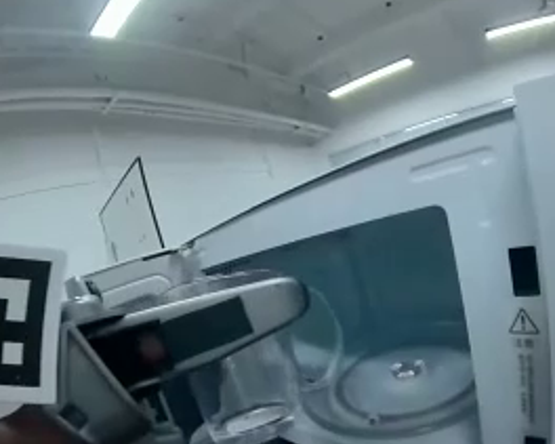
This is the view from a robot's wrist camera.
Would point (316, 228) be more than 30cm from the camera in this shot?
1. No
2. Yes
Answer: 1
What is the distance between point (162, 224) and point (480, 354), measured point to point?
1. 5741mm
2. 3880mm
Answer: 2
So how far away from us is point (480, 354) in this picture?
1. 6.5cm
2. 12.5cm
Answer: 2
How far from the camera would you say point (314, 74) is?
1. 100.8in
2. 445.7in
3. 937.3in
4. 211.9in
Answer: 4
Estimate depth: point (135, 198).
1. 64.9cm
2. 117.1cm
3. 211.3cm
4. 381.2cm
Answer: 3
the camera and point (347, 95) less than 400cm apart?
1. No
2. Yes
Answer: 1
